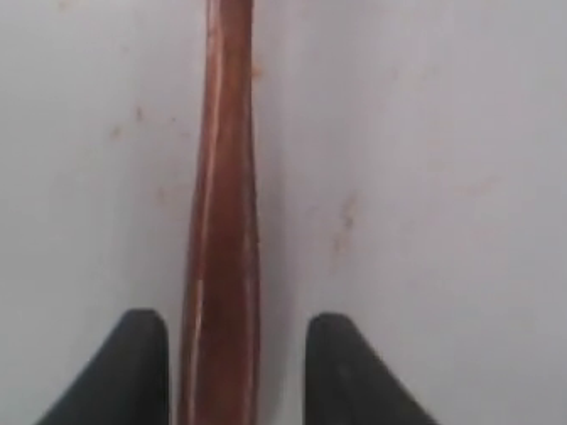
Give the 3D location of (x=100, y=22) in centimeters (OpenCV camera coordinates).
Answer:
(-3.5, -3.7, 15.8)

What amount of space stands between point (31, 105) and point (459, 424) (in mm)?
110

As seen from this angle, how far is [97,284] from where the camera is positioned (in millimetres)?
168

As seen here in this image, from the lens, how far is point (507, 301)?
17.7cm

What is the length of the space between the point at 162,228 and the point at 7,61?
0.145ft

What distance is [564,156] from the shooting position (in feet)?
0.569

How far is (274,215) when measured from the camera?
0.167 metres

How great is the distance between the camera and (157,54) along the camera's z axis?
16.0 centimetres

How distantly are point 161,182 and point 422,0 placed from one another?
0.063 meters

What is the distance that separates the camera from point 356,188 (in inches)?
6.64

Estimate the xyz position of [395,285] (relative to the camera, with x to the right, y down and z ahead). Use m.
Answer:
(0.023, 0.015, 0.173)

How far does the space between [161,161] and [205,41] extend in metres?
0.025

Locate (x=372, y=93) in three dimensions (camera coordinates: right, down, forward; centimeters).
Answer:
(1.8, -2.4, 16.6)

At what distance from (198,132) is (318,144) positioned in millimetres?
24

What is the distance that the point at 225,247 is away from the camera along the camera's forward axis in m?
0.157

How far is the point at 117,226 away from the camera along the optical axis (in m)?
0.165

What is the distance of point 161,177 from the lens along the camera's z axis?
0.537 ft

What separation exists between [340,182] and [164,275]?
40 mm
